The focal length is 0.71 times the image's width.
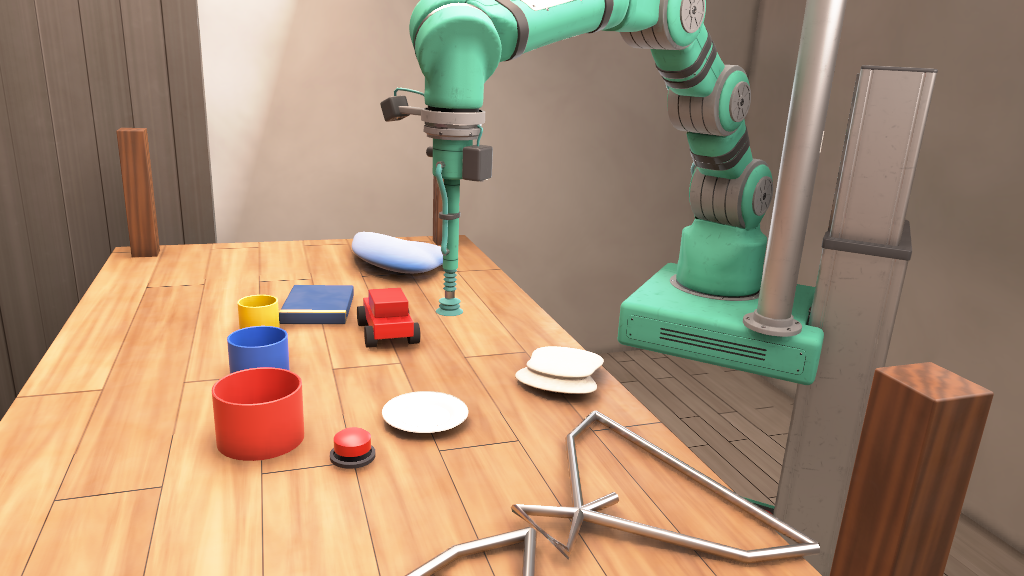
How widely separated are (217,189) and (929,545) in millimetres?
2380

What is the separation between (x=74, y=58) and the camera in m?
1.57

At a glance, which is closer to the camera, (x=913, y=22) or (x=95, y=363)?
(x=95, y=363)

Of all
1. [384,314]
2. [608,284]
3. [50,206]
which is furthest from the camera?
[608,284]

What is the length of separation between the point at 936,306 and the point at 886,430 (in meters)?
1.97

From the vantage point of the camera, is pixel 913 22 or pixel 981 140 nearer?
pixel 981 140

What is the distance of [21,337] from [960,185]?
248.6 cm

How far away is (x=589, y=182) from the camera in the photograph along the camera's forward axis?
2.87 m

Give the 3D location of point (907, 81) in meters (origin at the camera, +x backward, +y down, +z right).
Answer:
(-1.041, -0.295, 0.565)

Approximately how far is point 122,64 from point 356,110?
96.9 centimetres

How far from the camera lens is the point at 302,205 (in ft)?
8.35

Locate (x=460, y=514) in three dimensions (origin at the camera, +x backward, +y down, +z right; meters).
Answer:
(-0.751, 0.233, -0.053)

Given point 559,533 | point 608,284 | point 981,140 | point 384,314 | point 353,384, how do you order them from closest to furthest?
point 559,533, point 353,384, point 384,314, point 981,140, point 608,284

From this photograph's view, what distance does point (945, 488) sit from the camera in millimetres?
478

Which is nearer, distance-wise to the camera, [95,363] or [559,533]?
[559,533]

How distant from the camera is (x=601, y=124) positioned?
2.81 m

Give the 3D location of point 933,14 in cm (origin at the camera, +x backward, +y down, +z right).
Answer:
(-212.8, -79.8, 123.0)

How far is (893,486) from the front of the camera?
1.586ft

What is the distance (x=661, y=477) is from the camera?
0.83 metres

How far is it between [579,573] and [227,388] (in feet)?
1.55

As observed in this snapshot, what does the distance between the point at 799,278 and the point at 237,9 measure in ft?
7.09

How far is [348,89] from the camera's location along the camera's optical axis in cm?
247.5

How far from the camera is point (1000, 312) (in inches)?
78.13
